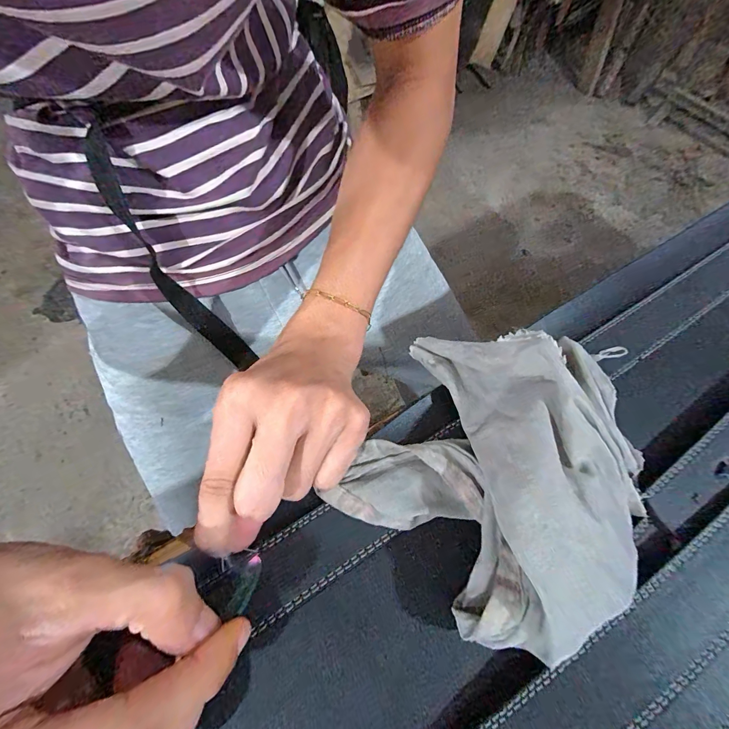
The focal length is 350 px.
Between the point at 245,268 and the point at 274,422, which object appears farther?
the point at 245,268

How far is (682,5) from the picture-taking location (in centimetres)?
170.2

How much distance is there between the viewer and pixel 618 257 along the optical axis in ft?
4.66

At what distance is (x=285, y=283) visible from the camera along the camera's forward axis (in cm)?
37.0

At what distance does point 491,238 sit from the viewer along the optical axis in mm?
1481

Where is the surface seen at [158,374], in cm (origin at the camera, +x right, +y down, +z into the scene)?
(-20.1, 1.0, 34.2)

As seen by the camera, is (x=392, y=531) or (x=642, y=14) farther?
(x=642, y=14)

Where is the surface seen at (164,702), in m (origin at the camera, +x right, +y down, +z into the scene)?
(-0.062, 0.104, 0.108)

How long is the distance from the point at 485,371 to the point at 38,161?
39.1 centimetres

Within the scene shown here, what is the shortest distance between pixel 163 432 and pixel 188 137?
27.3 cm

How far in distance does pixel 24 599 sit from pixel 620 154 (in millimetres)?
2459

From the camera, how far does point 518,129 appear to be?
67.32 inches

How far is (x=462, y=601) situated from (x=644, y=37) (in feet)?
9.33

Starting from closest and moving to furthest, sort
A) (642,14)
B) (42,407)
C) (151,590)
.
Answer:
(151,590), (42,407), (642,14)

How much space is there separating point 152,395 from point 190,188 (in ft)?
0.65

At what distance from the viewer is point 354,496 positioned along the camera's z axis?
0.577 ft

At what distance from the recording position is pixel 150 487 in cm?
37.8

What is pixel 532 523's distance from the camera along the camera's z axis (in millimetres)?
139

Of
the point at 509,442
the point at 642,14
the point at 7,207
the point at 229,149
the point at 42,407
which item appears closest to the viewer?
the point at 509,442

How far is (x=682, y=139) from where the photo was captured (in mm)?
1868

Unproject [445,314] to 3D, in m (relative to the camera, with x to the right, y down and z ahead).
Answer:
(0.099, -0.061, 0.427)

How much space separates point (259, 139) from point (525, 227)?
1430 mm

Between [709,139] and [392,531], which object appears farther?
[709,139]
